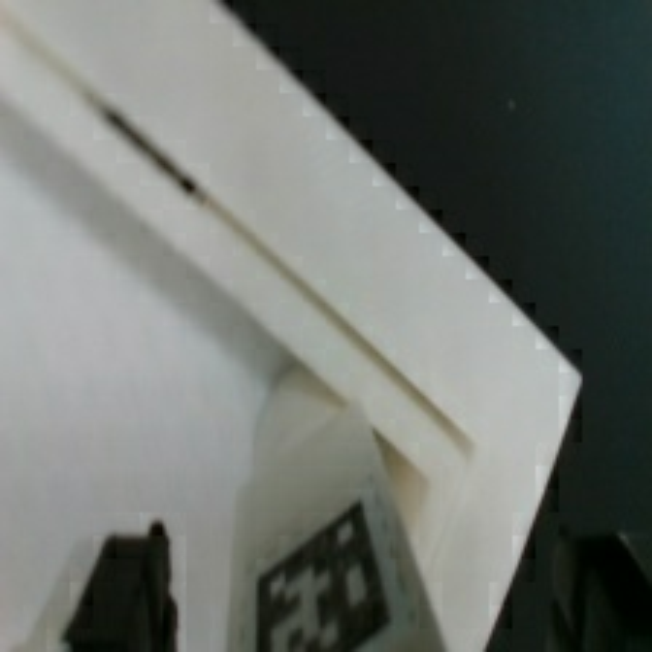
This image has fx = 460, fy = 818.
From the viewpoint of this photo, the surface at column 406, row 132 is 0.12 m away.
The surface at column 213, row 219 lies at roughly 0.09 m from the camera.
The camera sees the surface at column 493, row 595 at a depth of 0.11 m.
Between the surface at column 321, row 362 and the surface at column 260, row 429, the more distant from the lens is the surface at column 260, row 429.
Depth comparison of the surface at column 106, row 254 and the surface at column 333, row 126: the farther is the surface at column 106, row 254.
